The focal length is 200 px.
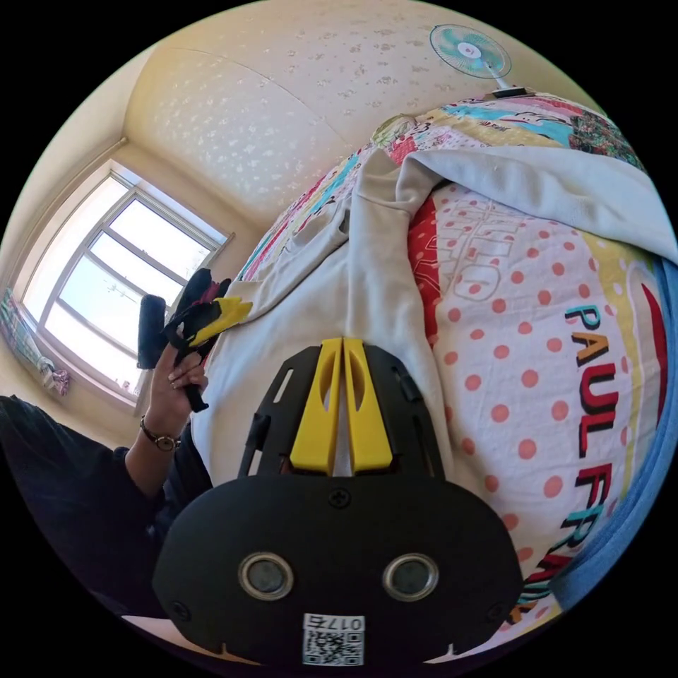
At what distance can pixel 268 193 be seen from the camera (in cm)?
144.3

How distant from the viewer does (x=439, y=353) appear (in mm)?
106

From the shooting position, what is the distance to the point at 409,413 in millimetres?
74

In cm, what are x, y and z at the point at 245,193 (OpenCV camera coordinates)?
(-91.7, -148.2, 146.7)

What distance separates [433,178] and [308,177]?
1630 millimetres

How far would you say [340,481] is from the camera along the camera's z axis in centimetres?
4.9

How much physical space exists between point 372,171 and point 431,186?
9.3cm

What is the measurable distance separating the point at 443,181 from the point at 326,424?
12.01 inches

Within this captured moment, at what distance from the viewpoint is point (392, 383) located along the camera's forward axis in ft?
0.28

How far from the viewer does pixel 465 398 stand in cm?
8.4

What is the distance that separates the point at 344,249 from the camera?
0.808 feet

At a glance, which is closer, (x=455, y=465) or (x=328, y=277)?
(x=455, y=465)

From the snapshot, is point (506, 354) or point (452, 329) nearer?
point (506, 354)

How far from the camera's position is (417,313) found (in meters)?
0.12

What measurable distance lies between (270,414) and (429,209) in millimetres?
244

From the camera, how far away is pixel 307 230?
0.41 metres

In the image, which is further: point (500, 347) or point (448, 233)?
point (448, 233)

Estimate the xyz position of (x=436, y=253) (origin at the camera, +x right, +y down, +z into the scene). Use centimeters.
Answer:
(8.1, -7.7, 14.3)

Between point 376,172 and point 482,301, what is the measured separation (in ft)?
0.81

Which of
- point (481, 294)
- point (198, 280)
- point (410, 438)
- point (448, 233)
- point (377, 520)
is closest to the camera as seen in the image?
point (377, 520)

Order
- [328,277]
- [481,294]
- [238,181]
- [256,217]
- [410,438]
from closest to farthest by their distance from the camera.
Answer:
[410,438]
[481,294]
[328,277]
[238,181]
[256,217]

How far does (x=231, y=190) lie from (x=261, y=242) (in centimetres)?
92.4

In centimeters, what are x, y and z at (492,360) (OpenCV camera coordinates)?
(7.7, 0.7, 8.2)
